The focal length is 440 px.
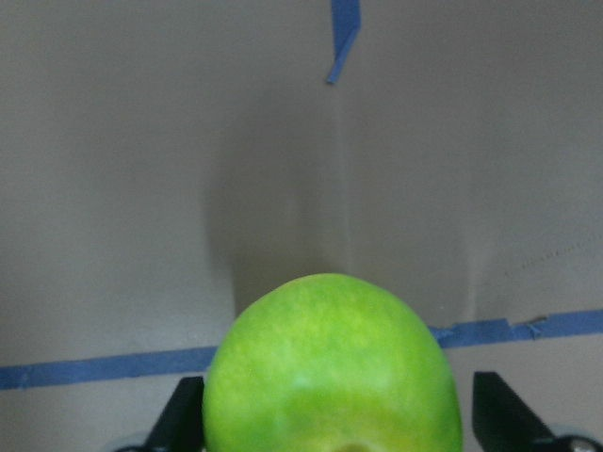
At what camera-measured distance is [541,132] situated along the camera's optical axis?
15.7cm

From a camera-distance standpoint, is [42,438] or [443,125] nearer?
[443,125]

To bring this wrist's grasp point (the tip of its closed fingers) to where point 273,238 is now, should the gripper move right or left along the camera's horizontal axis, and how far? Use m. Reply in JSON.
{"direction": "left", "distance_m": 0.023}

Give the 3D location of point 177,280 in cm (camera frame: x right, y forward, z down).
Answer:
(-4.8, 16.8, 2.1)

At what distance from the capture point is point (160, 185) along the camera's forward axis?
163 mm

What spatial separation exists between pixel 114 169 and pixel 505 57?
0.146 metres

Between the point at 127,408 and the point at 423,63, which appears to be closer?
the point at 423,63

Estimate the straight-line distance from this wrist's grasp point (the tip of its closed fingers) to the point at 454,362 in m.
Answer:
0.049

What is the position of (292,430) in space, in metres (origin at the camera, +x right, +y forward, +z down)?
(-0.003, 0.120, 0.056)

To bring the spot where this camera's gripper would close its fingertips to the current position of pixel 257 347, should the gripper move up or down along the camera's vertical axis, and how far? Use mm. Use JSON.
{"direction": "up", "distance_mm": 21}

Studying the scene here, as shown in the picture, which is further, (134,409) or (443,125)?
(134,409)

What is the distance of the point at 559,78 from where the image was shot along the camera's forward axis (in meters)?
0.154

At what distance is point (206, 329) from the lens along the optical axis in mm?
172

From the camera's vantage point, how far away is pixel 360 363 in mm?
125

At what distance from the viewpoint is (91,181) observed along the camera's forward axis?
0.163 meters

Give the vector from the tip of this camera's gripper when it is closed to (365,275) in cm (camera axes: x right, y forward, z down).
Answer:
(1.2, 0.7, -3.9)

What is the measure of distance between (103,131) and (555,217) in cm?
17.0

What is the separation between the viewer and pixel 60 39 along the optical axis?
0.507 feet

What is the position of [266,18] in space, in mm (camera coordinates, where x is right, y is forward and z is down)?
(-13, 152, -72)

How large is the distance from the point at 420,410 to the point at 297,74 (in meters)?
0.116

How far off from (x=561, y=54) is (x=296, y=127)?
9.6 cm

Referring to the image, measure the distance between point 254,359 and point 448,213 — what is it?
0.287 feet

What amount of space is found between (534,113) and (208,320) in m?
0.143

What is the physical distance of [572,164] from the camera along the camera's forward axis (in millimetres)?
159

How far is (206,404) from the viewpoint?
13.6 centimetres
